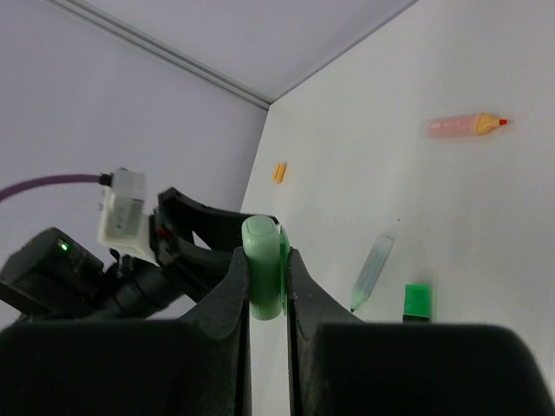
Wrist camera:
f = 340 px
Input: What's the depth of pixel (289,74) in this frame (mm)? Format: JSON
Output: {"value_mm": 836}
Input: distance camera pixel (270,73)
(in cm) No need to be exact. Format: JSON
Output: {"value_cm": 85}
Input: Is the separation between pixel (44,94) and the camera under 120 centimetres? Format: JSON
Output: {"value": true}
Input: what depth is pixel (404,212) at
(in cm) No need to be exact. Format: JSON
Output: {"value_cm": 41}
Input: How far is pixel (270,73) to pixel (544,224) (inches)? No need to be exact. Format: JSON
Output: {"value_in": 28}
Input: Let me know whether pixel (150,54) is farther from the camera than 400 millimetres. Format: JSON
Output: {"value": true}
